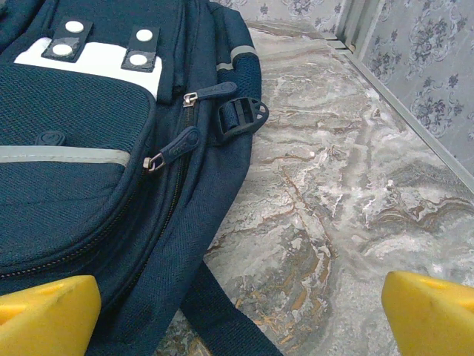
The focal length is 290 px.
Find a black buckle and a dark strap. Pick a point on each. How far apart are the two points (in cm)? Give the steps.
Black buckle: at (241, 117), depth ≈ 20.0 cm
Dark strap: at (222, 311), depth ≈ 15.1 cm
Difference across the image ≈ 11.2 cm
Depth difference = 20.0 - 15.1 = 4.9 cm
Distance = √(difference across the image² + depth difference²) = √(11.2² + 4.9²) = 12.2 cm
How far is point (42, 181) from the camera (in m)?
0.127
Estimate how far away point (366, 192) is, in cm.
21.5
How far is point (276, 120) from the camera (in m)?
0.266
